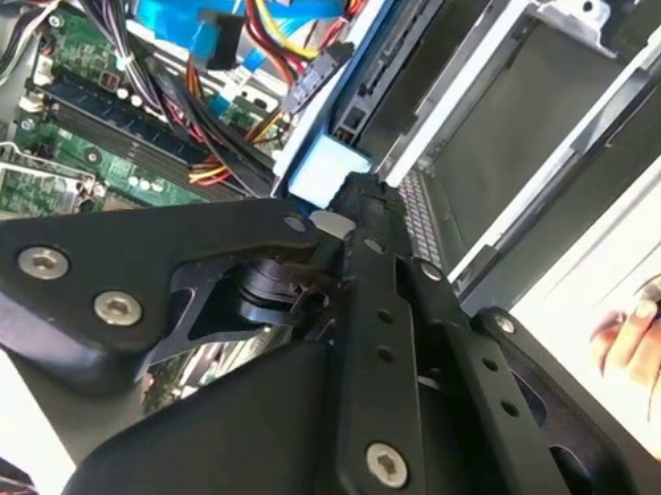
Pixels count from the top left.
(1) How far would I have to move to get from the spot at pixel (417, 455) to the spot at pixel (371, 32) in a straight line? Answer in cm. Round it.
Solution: Roughly 15 centimeters.
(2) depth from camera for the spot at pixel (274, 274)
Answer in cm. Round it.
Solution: The spot at pixel (274, 274) sits about 11 centimeters away.
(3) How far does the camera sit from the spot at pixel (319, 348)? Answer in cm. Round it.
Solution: Estimated at 9 centimeters.
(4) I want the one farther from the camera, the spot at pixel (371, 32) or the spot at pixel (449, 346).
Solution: the spot at pixel (371, 32)
